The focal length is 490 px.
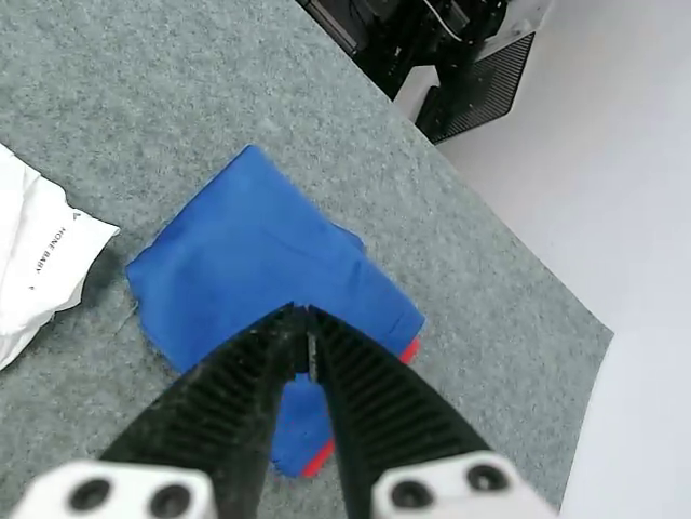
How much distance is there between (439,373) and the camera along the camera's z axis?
1.442ft

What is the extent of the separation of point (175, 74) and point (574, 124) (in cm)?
76.5

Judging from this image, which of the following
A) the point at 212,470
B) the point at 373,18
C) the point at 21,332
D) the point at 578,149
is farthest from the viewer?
the point at 373,18

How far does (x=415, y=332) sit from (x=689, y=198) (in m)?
0.493

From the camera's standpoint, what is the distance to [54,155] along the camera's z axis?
0.301m

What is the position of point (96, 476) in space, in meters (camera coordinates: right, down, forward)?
(-0.037, 0.034, 0.075)

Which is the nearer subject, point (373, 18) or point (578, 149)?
point (578, 149)

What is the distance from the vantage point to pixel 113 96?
12.79 inches

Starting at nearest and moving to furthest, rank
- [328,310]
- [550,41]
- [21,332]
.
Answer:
[21,332]
[328,310]
[550,41]

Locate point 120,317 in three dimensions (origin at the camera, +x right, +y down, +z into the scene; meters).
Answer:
(-0.136, 0.040, 0.306)

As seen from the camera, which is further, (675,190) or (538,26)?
(538,26)

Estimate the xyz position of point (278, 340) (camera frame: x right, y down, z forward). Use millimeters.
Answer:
(-15, 21, 119)

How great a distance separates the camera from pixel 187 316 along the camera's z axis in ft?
0.966

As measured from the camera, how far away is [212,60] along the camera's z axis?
36.6 cm

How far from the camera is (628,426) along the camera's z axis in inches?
20.12

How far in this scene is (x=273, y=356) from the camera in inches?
4.45

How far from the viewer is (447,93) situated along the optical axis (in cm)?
127.8

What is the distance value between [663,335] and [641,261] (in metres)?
0.113

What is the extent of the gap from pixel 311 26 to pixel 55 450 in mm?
363

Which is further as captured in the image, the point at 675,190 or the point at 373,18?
the point at 373,18

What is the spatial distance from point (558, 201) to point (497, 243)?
35.6 centimetres

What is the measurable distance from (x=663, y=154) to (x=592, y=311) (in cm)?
26.5

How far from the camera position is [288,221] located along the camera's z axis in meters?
0.345
